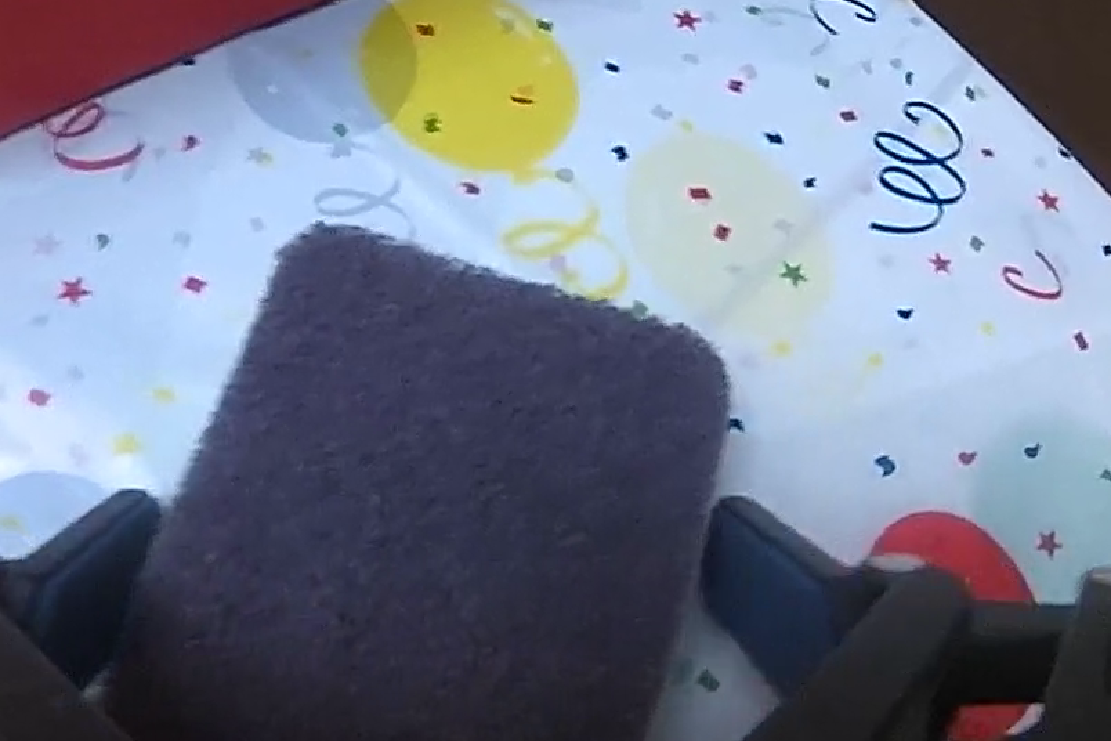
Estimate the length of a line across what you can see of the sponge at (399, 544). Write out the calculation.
True span ~ 6.2 cm
Edges: (181, 479), (674, 626)
Apparent span = sqrt((674 - 181)**2 + (626 - 479)**2) = 514 px
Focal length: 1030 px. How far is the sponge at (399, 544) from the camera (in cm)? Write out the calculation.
Distance from the camera = focal length * true span / apparent span = 1030 * 6.2 / 514 = 12.4 cm
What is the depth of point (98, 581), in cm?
11.2
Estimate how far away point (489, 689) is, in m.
0.112
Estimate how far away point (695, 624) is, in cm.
14.6
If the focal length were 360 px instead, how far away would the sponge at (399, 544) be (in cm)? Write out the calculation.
Distance from the camera = focal length * true span / apparent span = 360 * 6.2 / 514 = 4.3 cm
